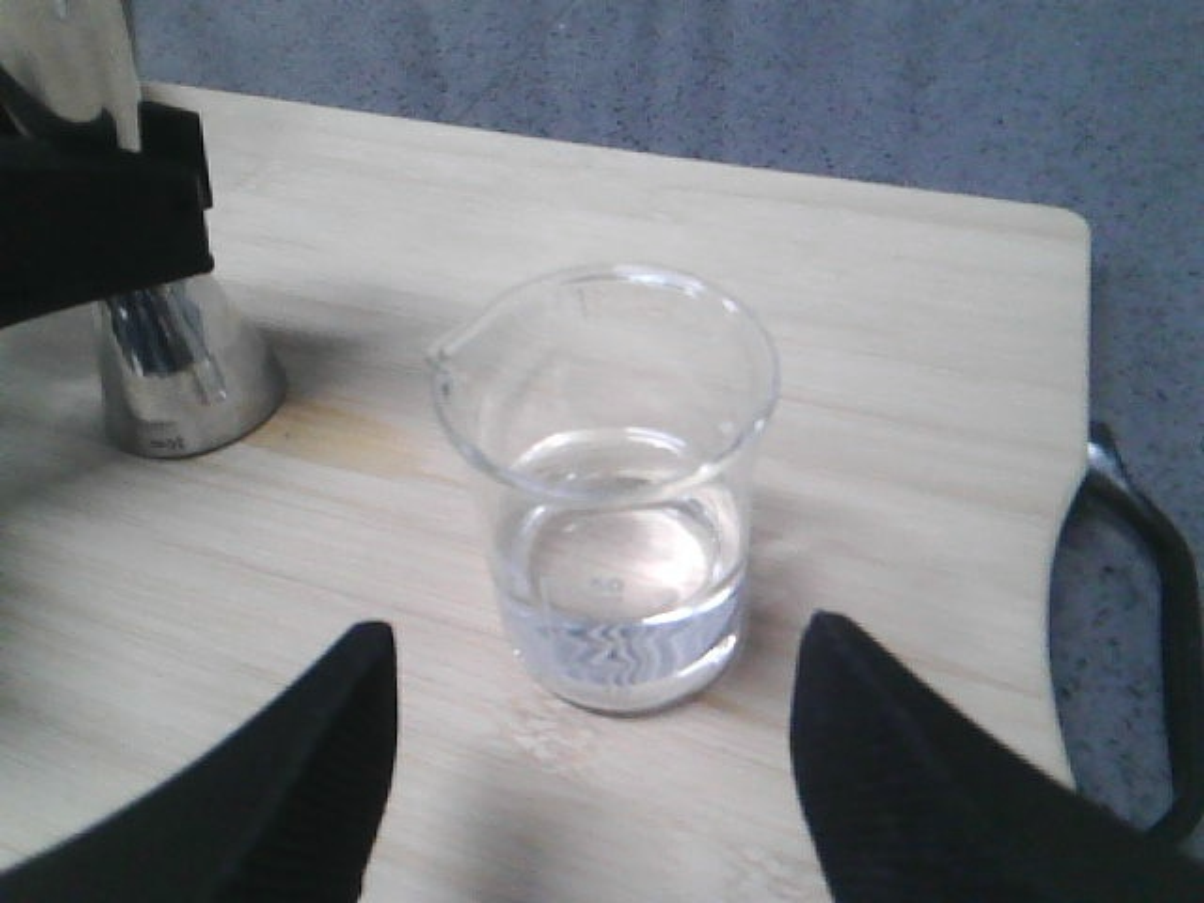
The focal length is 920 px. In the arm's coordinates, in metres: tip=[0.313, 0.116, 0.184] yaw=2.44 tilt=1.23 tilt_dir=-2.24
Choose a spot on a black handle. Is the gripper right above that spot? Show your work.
Black handle: at (1110, 484)
Spot straight below the gripper: (639, 830)
Offset right in the image ≈ 0.102 m
Offset up in the image ≈ 0.071 m
Image right, in the arm's axes = (cos(yaw), sin(yaw)) = (cos(2.44), sin(2.44)) = (-0.764, 0.645)
Image up, in the arm's axes = (-sin(yaw), cos(yaw)) = (-0.645, -0.764)
Move = offset right · image right + offset up · image up = 0.102 · (-0.764, 0.645) + 0.071 · (-0.645, -0.764) = (-0.124, 0.012) m
Goal = tip + move = (0.313, 0.116) + (-0.124, 0.012) = (0.189, 0.128) m
Distance to move = √((-0.124)² + 0.012²) = 0.125 m
Lined up (within 0.02 m)? 0.125 ≥ 0.02, so no
